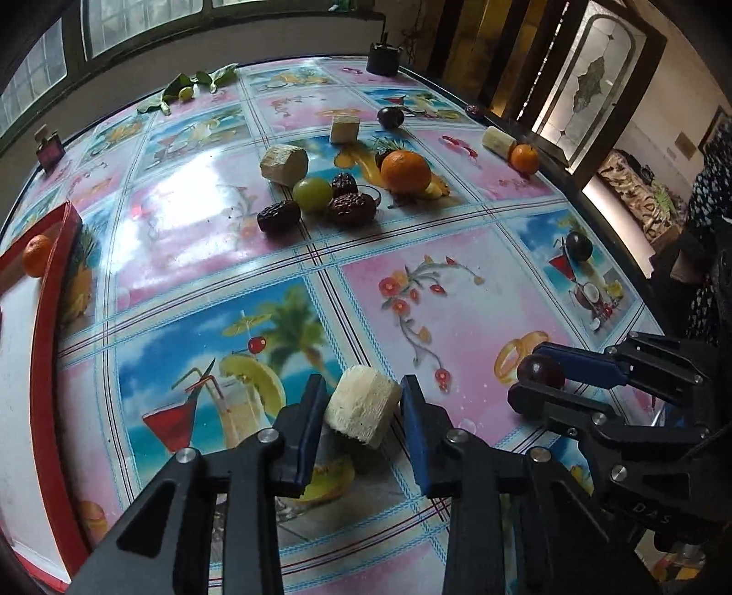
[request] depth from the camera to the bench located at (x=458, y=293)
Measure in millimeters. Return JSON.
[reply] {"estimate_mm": 165}
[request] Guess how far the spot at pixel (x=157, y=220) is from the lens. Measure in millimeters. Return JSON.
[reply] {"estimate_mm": 163}
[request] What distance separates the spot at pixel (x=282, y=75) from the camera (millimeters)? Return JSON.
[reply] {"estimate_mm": 335}
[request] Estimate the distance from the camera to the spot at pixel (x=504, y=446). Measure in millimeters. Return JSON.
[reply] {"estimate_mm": 120}
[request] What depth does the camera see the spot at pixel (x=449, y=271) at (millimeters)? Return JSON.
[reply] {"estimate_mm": 172}
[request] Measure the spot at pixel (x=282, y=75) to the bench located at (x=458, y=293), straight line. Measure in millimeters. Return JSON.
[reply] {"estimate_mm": 458}
